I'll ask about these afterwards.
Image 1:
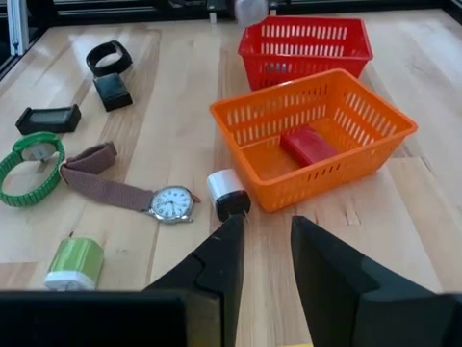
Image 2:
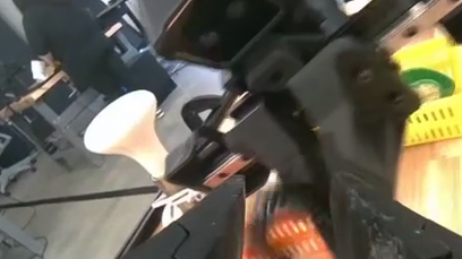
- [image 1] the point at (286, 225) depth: 27.1 cm
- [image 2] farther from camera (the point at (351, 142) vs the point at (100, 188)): The point at (100, 188)
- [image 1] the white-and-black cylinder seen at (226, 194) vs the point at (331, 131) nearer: The white-and-black cylinder seen at (226, 194)
